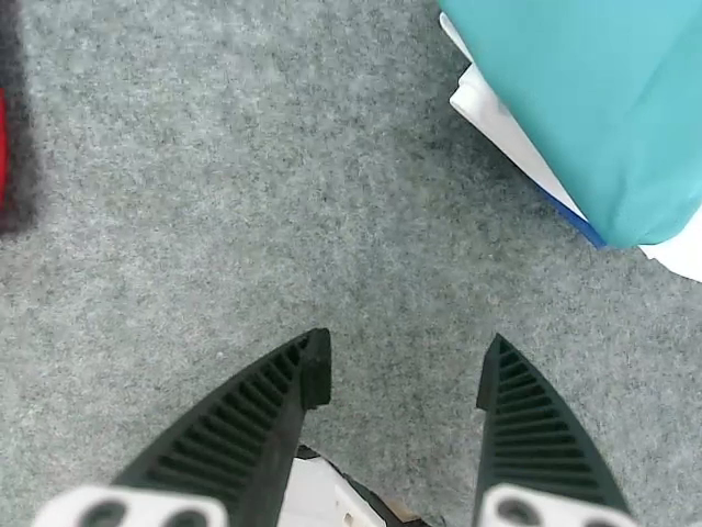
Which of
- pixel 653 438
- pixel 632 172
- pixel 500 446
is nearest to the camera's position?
pixel 500 446

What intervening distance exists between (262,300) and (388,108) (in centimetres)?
10.7

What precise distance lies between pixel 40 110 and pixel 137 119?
0.137ft

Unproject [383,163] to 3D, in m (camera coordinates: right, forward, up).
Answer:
(0.010, 0.230, 0.047)

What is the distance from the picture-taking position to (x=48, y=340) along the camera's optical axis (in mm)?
225

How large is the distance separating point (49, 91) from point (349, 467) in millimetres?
218

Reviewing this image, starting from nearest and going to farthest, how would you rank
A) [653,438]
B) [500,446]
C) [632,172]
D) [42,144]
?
[500,446], [632,172], [42,144], [653,438]

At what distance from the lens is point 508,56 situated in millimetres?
180

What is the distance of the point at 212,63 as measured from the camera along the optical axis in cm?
22.1

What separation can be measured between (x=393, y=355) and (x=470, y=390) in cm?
4.1

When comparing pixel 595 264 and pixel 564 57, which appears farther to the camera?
pixel 595 264

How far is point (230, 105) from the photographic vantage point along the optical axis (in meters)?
0.22

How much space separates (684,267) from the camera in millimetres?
215

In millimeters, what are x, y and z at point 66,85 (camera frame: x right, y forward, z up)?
(-130, 217, 78)

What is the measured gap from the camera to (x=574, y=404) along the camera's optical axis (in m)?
0.24

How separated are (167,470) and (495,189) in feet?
0.64

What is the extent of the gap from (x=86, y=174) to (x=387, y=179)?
135 mm

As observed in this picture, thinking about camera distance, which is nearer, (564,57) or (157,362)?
(564,57)

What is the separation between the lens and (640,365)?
24.8cm

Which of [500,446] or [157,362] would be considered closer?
[500,446]

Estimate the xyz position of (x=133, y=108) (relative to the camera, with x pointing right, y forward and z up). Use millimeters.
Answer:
(-101, 220, 69)

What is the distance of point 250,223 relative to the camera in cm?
22.8

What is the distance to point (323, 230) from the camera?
0.23 meters
